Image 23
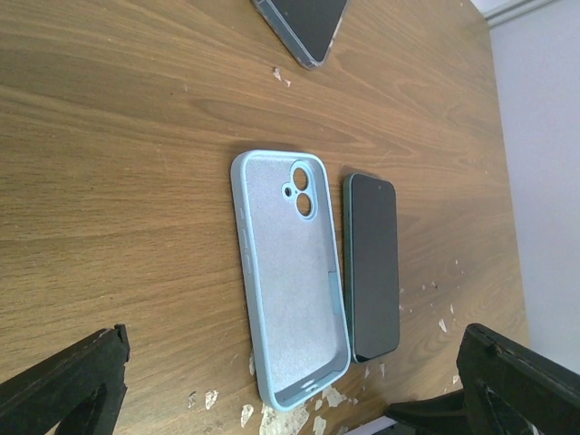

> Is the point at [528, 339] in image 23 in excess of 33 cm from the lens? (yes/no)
Yes
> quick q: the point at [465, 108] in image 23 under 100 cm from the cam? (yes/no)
Yes
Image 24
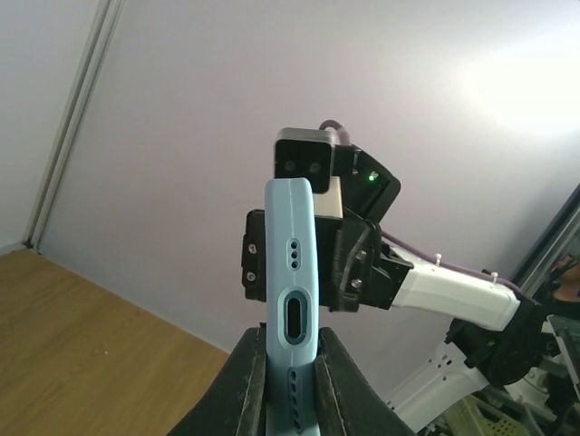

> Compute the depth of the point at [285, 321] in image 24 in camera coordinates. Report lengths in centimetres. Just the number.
7.9
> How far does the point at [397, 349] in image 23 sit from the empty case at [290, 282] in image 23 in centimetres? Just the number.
15.8
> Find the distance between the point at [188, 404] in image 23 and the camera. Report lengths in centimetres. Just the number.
17.1
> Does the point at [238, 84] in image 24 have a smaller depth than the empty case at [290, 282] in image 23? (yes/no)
No
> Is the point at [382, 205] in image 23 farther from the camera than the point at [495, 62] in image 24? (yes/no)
No
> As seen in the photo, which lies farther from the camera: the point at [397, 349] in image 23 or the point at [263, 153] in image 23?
point at [397, 349] in image 23
